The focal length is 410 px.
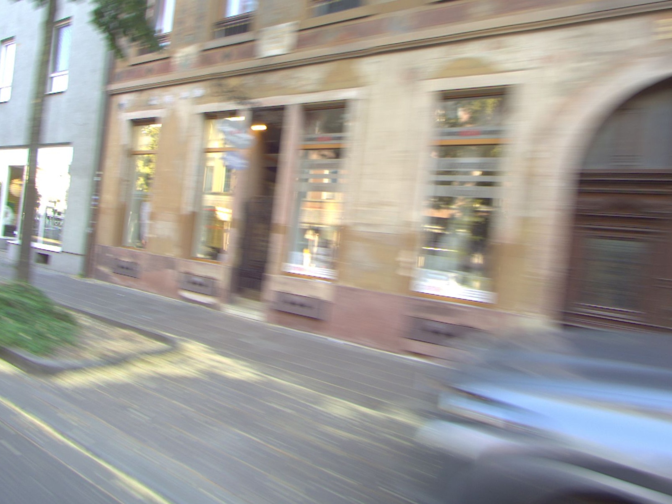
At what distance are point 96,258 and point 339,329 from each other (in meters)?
6.95

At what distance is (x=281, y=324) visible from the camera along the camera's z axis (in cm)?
718

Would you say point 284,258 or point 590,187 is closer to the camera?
point 590,187

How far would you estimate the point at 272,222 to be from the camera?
944cm

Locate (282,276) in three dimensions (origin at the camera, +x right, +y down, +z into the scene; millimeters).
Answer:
(-952, 422, 7338)

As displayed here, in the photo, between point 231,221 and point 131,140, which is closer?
point 231,221

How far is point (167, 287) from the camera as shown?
8730 mm

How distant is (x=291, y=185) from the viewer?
7.41m

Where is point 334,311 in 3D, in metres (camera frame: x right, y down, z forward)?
(-0.03, 0.93, 6.69)

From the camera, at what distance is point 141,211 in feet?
34.1

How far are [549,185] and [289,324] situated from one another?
4424 millimetres

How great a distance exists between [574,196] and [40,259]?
42.1 feet

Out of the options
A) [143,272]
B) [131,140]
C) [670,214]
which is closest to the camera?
[670,214]

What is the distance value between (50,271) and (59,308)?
5684 millimetres

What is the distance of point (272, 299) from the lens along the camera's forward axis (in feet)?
24.1

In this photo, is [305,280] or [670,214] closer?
[670,214]

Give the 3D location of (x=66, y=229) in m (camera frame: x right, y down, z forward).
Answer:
(-6.99, -0.56, 10.65)

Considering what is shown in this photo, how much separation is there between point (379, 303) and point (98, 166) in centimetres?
820

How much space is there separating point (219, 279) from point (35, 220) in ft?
10.1

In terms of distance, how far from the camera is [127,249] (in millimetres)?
9767

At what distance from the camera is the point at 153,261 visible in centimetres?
902

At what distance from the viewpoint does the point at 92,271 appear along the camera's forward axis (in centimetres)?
1019

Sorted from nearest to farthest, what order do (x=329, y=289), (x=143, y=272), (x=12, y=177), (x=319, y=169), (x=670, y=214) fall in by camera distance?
(x=670, y=214)
(x=329, y=289)
(x=319, y=169)
(x=143, y=272)
(x=12, y=177)
